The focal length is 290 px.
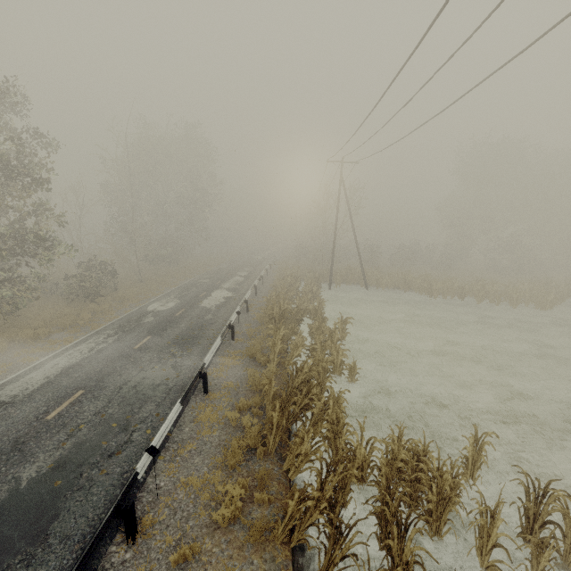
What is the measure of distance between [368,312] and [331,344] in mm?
10528

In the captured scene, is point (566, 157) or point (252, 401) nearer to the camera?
point (252, 401)

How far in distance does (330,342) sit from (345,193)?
718 inches

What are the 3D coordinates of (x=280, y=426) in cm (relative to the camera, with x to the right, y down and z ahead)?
(-13, 373, 759)

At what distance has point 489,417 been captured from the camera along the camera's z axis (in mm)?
10258

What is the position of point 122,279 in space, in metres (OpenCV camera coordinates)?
(-17.06, -0.61, 29.91)

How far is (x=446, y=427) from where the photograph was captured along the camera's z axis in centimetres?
973

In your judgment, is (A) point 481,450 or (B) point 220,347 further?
(B) point 220,347

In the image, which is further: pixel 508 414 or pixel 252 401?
pixel 508 414

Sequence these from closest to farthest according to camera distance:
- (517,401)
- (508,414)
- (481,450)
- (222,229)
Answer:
(481,450), (508,414), (517,401), (222,229)

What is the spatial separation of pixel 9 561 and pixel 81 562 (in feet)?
5.93

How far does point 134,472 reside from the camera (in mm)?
6098

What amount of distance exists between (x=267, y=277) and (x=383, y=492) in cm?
2879

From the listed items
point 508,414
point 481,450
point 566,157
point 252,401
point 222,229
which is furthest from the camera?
point 222,229

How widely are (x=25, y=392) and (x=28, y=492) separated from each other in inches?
208

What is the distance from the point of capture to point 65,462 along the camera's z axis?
23.5 feet

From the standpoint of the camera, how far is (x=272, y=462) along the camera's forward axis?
759cm

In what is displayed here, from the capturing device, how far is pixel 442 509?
19.2 ft

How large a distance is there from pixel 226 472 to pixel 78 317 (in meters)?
17.3
